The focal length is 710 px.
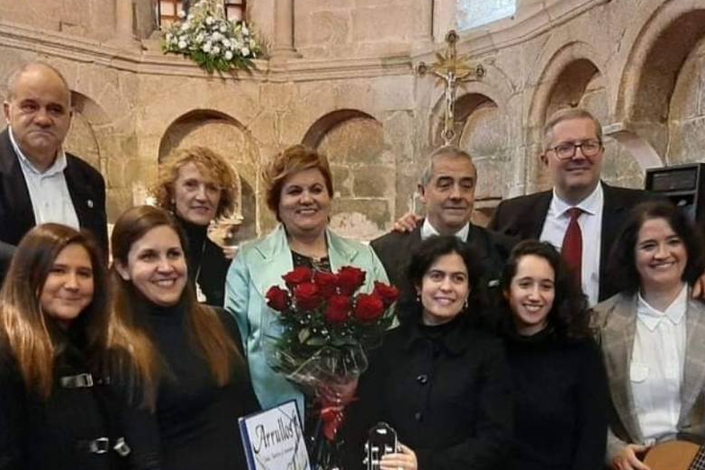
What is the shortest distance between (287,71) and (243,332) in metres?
5.34

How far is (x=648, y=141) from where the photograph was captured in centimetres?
437

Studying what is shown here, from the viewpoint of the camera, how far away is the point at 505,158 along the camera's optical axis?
588 cm

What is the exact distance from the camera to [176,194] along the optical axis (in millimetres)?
2531

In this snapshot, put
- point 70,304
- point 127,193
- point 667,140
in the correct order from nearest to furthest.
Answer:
1. point 70,304
2. point 667,140
3. point 127,193

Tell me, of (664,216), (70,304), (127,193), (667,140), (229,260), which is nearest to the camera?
(70,304)

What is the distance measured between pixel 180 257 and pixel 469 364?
775mm

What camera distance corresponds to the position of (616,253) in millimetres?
1937

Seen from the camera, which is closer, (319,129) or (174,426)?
(174,426)

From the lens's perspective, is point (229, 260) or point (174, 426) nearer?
point (174, 426)

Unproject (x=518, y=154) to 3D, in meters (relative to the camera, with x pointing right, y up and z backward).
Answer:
(1.29, 0.63, -5.53)

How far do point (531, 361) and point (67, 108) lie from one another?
1.47 metres

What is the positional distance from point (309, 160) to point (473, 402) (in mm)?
783

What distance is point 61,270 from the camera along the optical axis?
5.10 feet

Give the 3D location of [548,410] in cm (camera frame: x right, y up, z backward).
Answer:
(50, -45, -182)

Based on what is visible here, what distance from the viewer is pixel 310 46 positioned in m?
7.18

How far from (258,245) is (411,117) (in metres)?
4.84

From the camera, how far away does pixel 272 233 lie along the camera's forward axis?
209 cm

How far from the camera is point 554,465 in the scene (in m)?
1.83

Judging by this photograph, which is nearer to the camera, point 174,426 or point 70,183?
point 174,426

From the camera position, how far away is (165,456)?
1.68 meters

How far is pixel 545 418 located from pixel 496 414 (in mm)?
147

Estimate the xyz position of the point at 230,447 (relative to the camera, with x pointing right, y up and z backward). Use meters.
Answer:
(-0.30, -0.51, -1.74)
